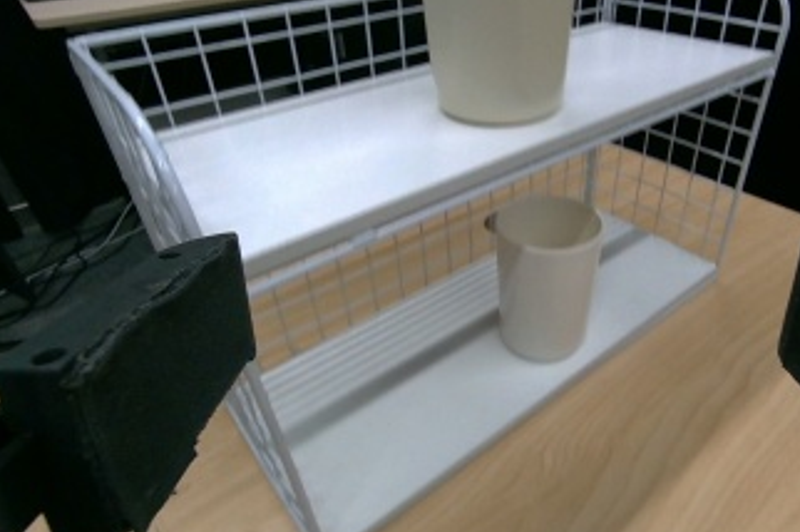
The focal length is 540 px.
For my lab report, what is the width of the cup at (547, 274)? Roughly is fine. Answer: 6 cm
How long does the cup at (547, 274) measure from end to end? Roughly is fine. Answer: 12 cm
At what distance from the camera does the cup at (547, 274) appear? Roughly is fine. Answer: 34 cm
